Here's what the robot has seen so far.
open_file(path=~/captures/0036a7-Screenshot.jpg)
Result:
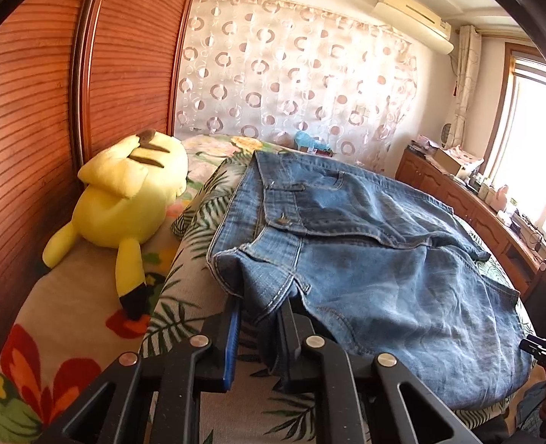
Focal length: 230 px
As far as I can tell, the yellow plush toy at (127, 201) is 39 cm from the camera.
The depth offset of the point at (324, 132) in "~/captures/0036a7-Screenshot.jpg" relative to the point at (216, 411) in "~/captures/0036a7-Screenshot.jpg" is 189 cm.
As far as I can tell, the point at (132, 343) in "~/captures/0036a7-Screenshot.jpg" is 31 cm from the camera.
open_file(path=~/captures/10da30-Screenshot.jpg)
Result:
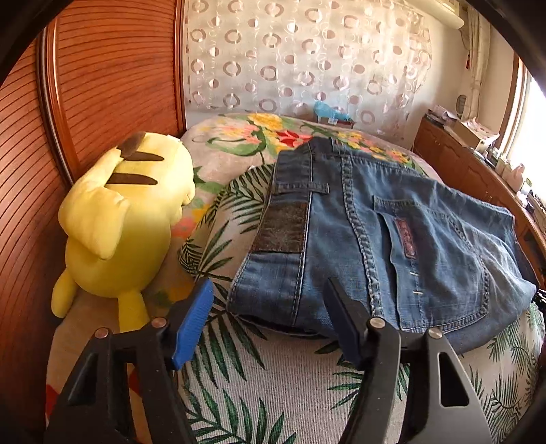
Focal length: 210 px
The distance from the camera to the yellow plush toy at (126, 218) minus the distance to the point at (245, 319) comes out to 13 cm.
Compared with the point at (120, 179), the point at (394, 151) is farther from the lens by 72 cm.
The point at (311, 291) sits 12 cm from the camera.
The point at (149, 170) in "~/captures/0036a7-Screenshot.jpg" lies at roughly 46 cm from the camera.
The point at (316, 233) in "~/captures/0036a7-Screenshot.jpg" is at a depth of 24 cm.
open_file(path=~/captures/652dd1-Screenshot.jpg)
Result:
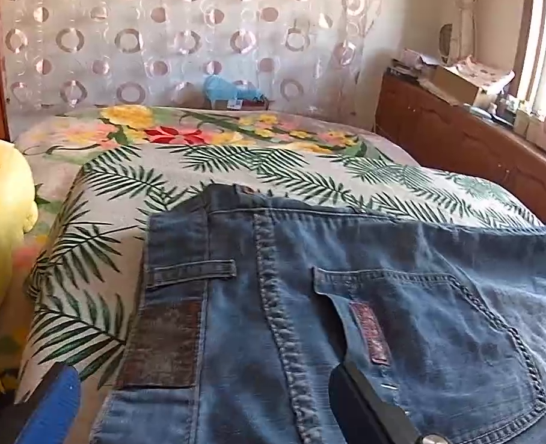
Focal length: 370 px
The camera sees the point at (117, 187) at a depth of 33 cm.
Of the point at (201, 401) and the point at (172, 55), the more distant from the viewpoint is the point at (172, 55).
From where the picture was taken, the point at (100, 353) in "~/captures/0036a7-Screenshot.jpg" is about 26 cm away.
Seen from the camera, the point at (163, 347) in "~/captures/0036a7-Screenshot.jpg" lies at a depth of 13 cm.
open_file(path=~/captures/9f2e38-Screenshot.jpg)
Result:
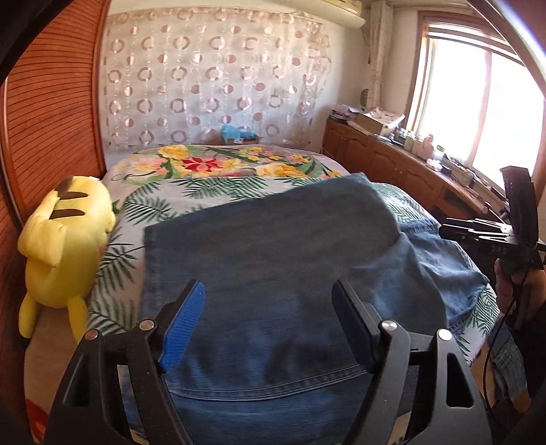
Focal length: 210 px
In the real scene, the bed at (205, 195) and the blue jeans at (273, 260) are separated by 19 cm, point to point.
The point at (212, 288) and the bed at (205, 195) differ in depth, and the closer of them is the point at (212, 288).
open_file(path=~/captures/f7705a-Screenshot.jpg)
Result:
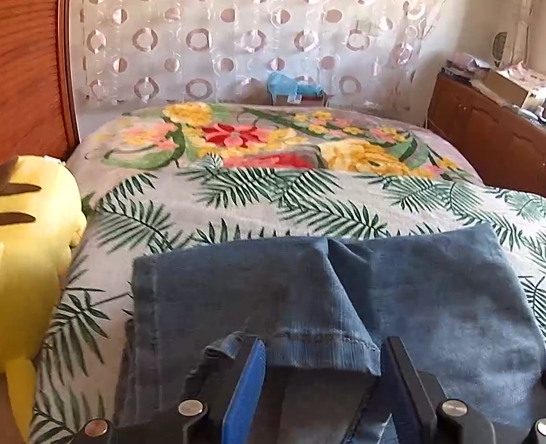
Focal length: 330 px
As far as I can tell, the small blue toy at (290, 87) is 179 cm from the camera.
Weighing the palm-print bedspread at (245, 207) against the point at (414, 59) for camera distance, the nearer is the palm-print bedspread at (245, 207).
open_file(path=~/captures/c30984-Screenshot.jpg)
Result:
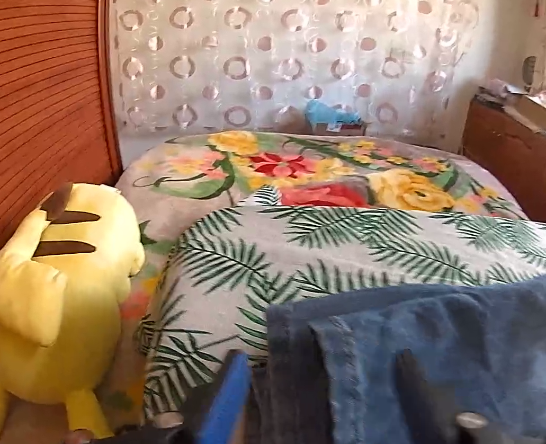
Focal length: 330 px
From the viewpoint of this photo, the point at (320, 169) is 107 cm away.
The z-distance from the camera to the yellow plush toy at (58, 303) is 31 cm.
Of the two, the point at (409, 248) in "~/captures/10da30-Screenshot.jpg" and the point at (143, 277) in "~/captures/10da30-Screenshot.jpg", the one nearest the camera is the point at (409, 248) in "~/captures/10da30-Screenshot.jpg".
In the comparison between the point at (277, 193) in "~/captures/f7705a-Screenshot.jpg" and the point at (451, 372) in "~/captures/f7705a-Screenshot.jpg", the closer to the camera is the point at (451, 372) in "~/captures/f7705a-Screenshot.jpg".
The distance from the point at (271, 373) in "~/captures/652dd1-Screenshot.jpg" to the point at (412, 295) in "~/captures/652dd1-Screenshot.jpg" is 12 cm.
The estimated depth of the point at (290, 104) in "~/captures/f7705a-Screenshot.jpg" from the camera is 173 cm.
